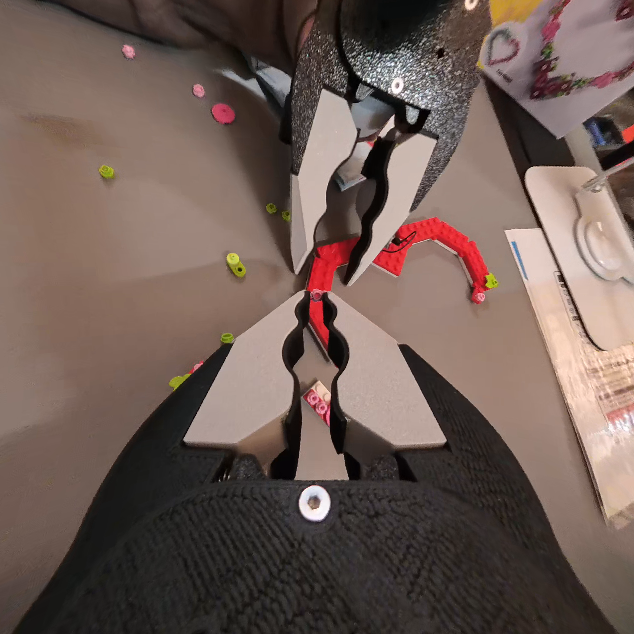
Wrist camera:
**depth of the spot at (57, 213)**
15.4 centimetres.

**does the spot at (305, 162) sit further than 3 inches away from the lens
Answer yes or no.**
Yes.

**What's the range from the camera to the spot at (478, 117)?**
31.2 centimetres.

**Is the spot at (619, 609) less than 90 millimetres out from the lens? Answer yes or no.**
No.

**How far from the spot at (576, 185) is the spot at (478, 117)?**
15.9 centimetres.

